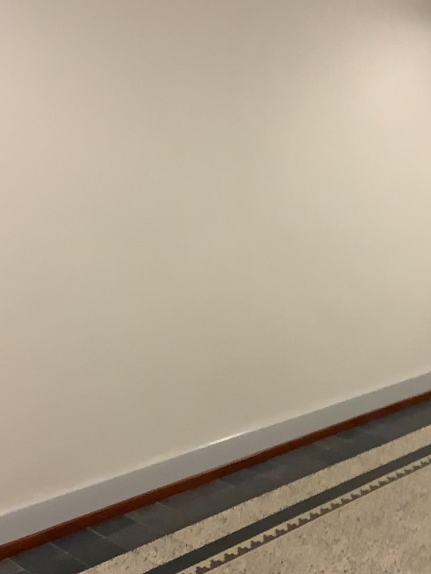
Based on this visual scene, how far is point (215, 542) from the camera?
11.1 feet

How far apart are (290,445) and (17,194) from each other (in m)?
2.33

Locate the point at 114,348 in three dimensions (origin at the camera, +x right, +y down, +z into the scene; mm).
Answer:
(-494, 302, 3753)

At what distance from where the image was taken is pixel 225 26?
413 centimetres

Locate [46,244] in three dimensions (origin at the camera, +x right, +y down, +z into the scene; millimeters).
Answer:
(-761, -192, 3460)

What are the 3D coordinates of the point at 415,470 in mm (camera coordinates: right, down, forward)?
(1108, 1014, 4174)

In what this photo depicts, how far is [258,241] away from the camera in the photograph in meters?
4.38

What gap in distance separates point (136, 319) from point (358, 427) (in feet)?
6.24

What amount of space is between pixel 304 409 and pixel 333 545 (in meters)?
1.44

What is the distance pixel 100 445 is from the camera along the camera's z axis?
3.74m

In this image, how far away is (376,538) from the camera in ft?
11.1

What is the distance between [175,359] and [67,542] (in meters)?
1.06

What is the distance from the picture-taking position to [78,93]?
3.53 meters

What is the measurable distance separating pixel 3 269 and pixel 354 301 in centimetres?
245

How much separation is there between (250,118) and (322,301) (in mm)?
1237

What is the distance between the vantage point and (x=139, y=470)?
388cm

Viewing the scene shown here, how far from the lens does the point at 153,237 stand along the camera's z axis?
3.88 meters

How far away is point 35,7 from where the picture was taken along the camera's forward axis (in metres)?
3.35
